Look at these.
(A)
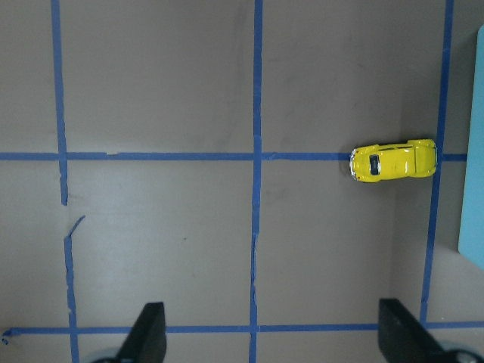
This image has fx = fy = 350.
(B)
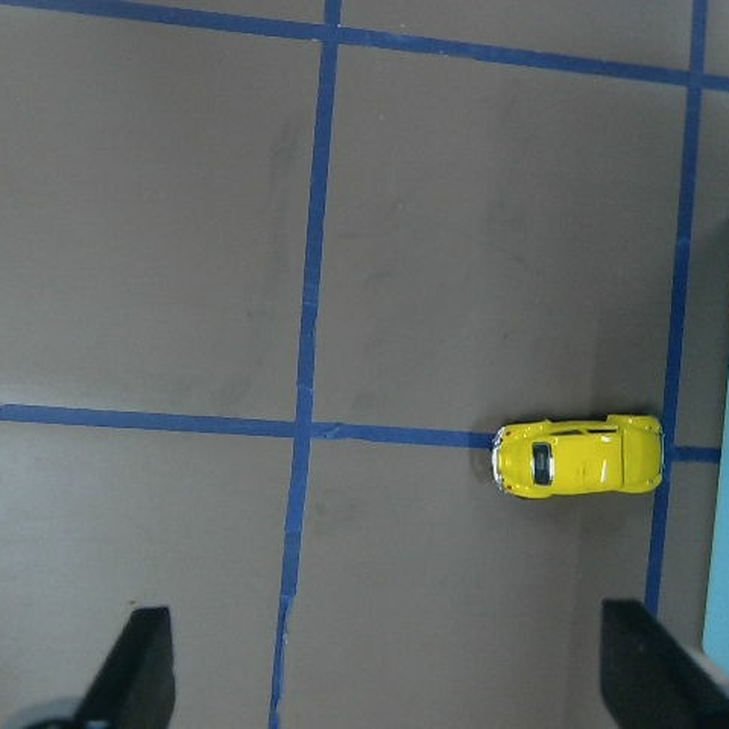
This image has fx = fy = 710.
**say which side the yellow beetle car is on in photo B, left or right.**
right

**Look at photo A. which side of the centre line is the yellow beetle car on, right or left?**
right

